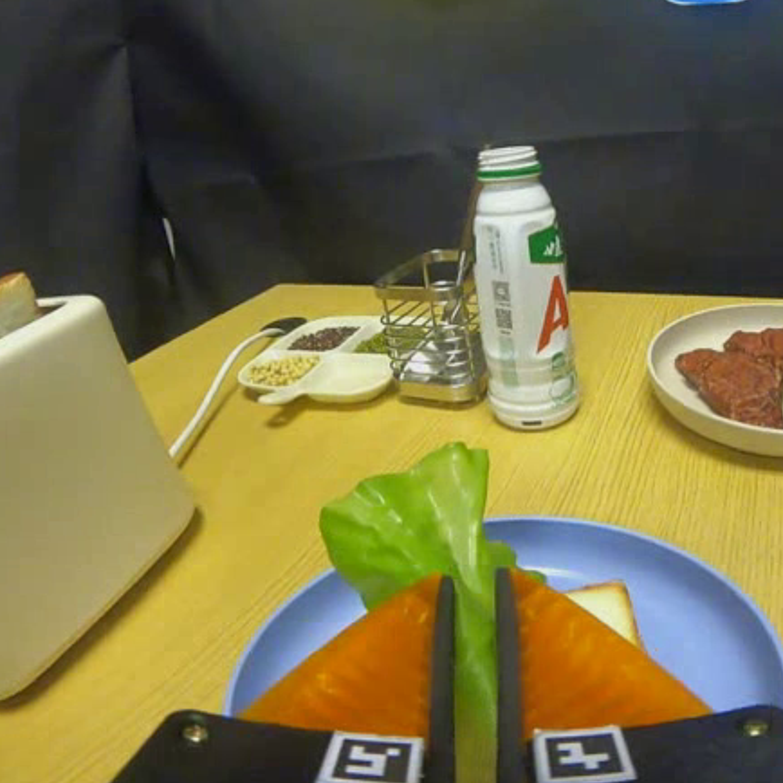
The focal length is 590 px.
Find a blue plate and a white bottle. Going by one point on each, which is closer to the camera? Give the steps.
Blue plate: pixel (713, 641), depth ≈ 18.5 cm
White bottle: pixel (520, 240), depth ≈ 34.0 cm
Depths: 18.5 < 34.0
Answer: blue plate
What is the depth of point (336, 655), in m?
0.098
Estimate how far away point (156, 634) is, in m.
0.231
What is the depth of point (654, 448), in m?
0.354
